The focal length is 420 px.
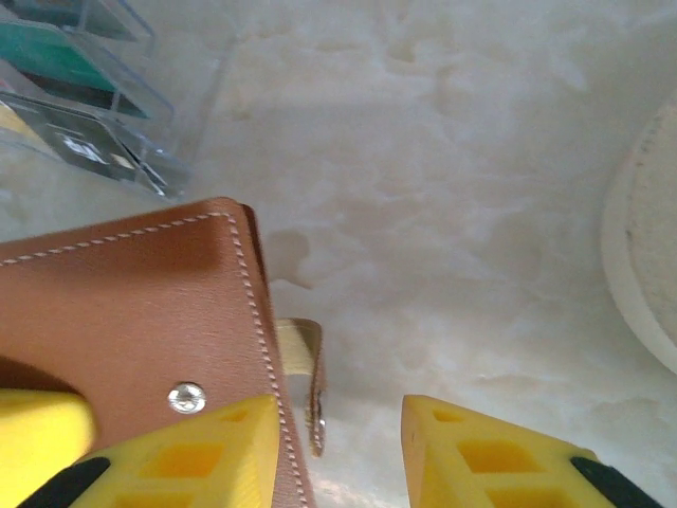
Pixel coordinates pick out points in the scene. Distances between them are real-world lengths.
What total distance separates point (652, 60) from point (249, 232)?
156mm

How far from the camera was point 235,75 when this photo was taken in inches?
8.62

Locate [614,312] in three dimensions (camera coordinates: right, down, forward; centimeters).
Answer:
(9.7, 1.9, 14.5)

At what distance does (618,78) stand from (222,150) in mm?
177

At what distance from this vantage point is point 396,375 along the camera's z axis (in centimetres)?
17.2

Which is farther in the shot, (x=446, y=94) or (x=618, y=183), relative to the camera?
(x=446, y=94)

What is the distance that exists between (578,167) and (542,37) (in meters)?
0.055

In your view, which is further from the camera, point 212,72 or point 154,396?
point 212,72

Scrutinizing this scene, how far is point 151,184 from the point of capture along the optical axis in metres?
0.215

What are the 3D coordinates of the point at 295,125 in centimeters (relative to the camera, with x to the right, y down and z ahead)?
(-2.1, -6.5, 20.2)

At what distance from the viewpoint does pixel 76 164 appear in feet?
0.802

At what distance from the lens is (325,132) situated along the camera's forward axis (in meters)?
0.195

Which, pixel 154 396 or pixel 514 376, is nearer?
pixel 154 396

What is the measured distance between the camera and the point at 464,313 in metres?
0.164

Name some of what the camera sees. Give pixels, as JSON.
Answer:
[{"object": "strap", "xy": [309, 373]}]

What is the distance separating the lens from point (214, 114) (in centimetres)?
22.2

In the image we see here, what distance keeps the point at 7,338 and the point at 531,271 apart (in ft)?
0.541

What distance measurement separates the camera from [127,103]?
19.8 cm
